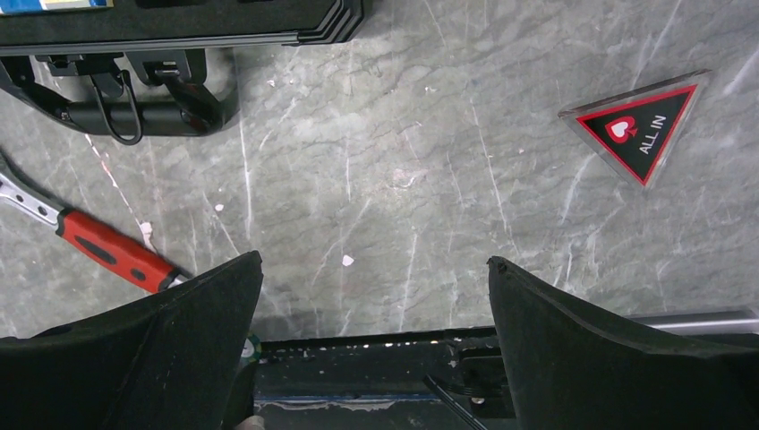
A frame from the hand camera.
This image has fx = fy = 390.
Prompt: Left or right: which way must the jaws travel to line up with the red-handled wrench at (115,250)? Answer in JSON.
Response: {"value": "left"}

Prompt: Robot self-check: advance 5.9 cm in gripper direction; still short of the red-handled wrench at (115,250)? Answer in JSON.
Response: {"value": true}

